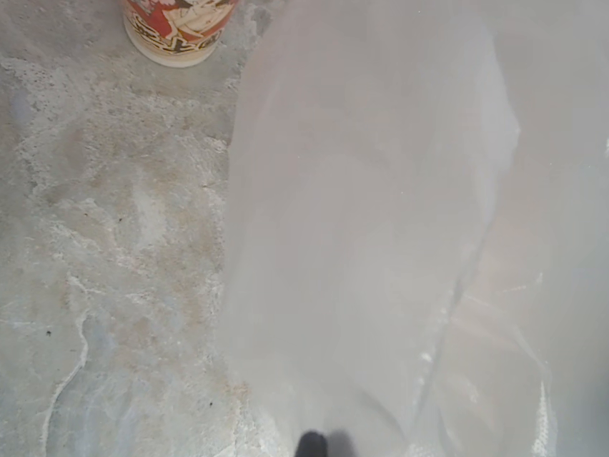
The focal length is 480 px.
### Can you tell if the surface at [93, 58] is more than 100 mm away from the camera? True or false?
True.

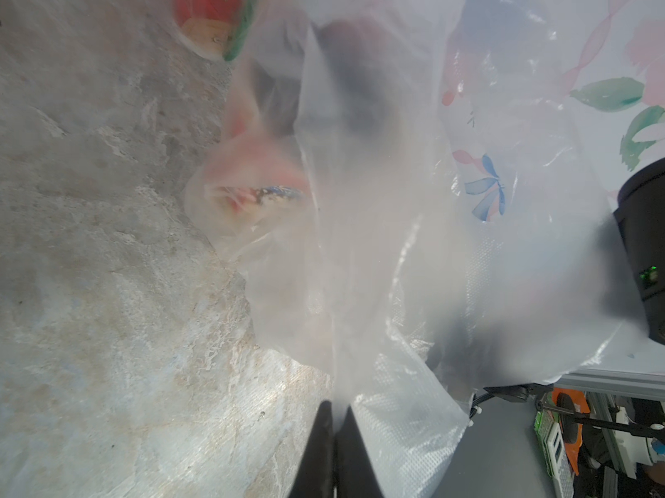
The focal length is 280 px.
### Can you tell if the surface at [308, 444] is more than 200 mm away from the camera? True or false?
False.

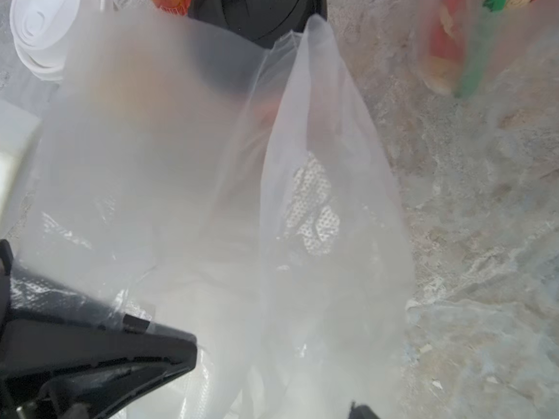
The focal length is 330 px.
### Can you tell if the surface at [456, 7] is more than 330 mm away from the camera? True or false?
False.

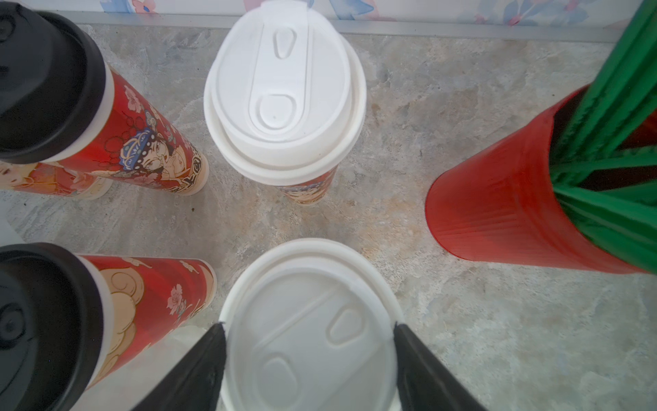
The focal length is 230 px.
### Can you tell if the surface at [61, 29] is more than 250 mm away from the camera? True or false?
False.

